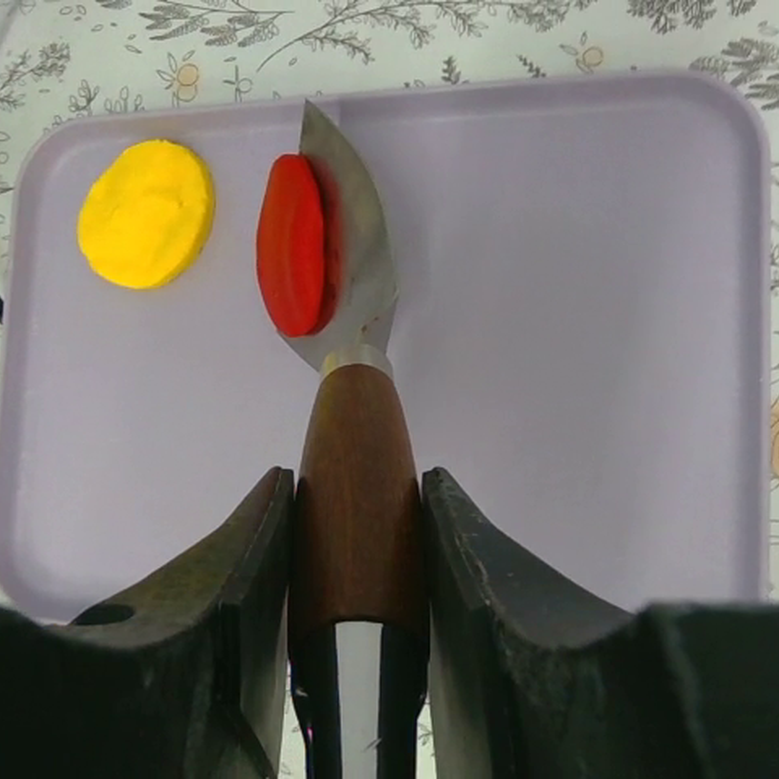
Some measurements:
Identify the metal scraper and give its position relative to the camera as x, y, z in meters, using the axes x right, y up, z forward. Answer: (-0.001, 0.042, 0.217)
